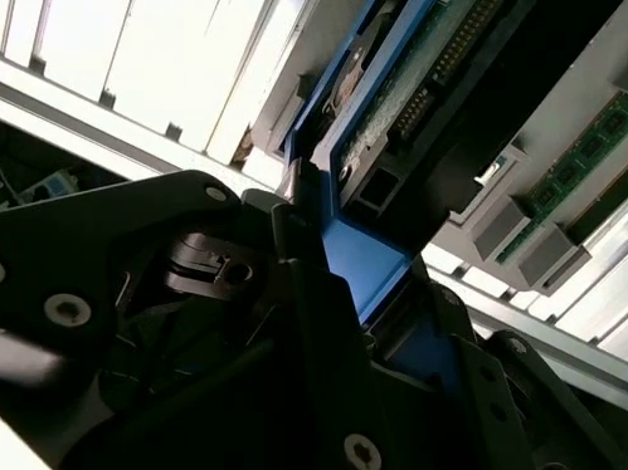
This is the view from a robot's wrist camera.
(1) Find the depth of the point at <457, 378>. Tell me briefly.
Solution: The distance from the camera to the point at <457, 378> is 9.3cm.
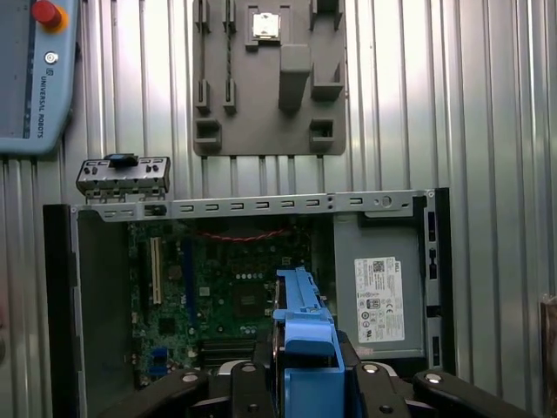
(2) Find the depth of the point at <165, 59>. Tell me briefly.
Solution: The distance from the camera to the point at <165, 59> is 47.7cm.
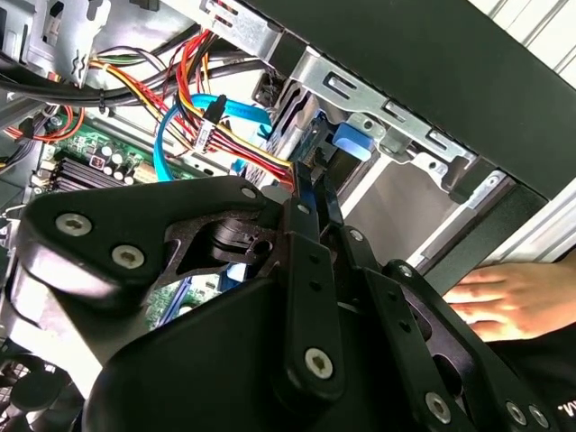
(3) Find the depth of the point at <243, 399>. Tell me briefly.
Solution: The distance from the camera to the point at <243, 399> is 6.1cm.
